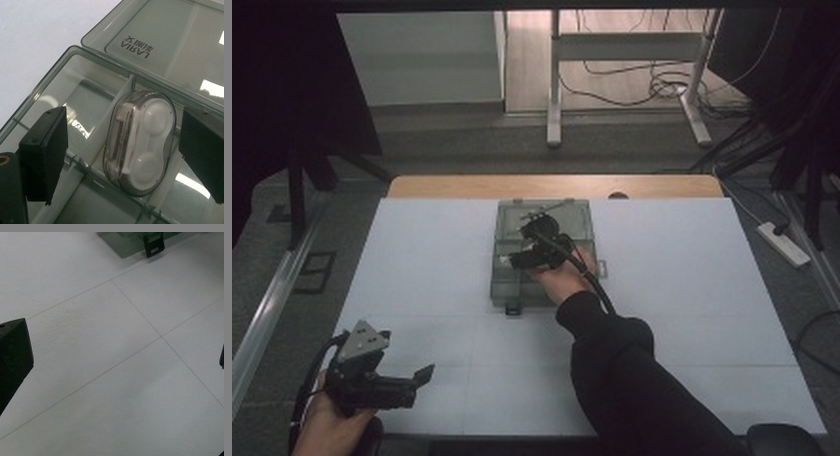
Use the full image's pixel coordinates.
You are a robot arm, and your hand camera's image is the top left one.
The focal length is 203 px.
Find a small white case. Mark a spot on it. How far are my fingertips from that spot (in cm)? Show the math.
Where the fingertips would meet: at (121, 127), depth ~ 11.2 cm
Small white case: at (141, 140), depth ~ 11.8 cm
Forward = object depth - fingertip depth = 11.8 - 11.2 = 0.6 cm
Right of the fingertips ~ 1.2 cm
Down from the fingertips ~ 0.8 cm
Straight-line distance = sqrt(forward**2 + right**2 + down**2) = sqrt(0.6**2 + 1.2**2 + 0.8**2) = 1.6 cm
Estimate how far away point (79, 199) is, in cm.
13.8
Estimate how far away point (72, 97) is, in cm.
16.9
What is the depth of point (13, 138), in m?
0.131
